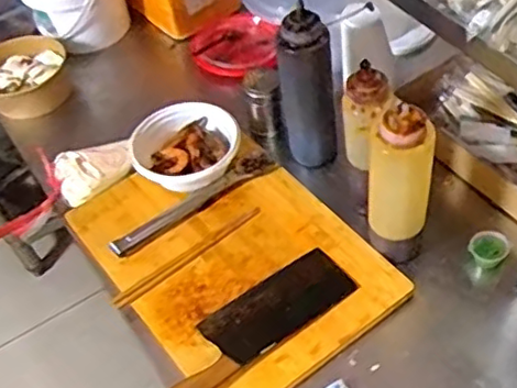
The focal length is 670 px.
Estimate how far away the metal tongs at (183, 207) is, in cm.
104.1
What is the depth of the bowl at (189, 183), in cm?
106.6
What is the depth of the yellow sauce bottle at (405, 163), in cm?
86.2
